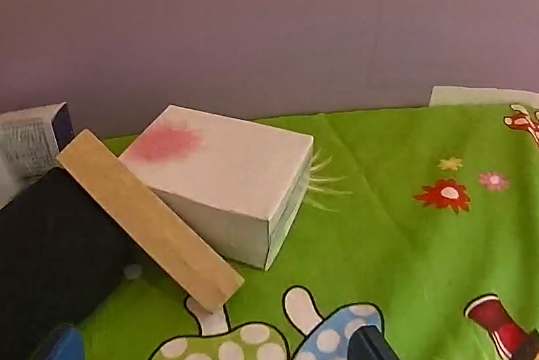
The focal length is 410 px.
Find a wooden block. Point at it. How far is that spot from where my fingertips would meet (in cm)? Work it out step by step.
Where the fingertips would meet: pixel (216, 330), depth ~ 12.9 cm
Wooden block: pixel (149, 218), depth ~ 17.5 cm
Forward = object depth - fingertip depth = 17.5 - 12.9 = 4.6 cm
Right of the fingertips ~ -2.9 cm
Down from the fingertips ~ -3.6 cm
Total distance = sqrt(forward**2 + right**2 + down**2) = sqrt(4.6**2 + (-2.9)**2 + (-3.6)**2) = 6.5 cm
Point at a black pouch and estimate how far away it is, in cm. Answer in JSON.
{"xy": [24, 270], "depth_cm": 15.0}
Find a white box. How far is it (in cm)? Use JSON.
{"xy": [234, 185], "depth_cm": 18.1}
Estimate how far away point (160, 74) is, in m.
0.240
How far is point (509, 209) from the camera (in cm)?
19.7
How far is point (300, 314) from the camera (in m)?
0.172
